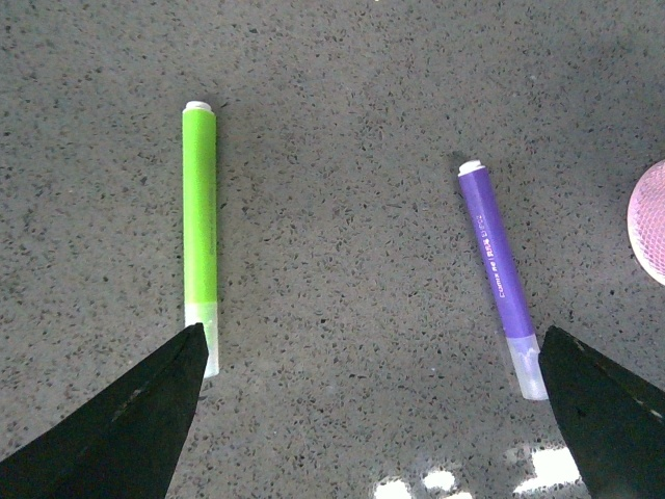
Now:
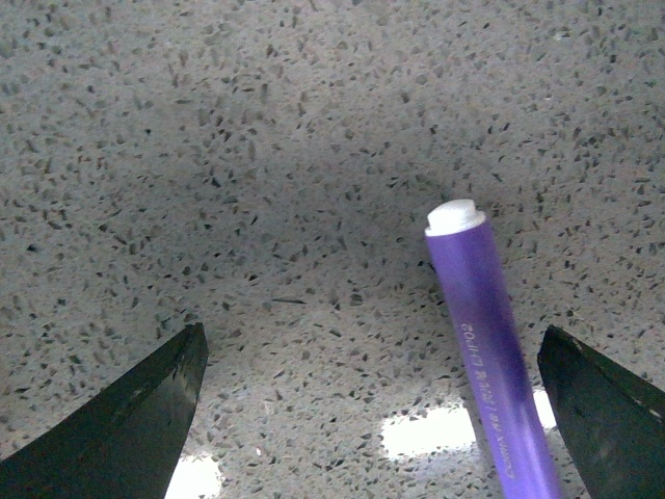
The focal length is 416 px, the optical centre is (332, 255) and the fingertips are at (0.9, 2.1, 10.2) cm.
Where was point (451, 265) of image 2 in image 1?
[472, 193]
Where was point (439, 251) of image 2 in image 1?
[466, 186]
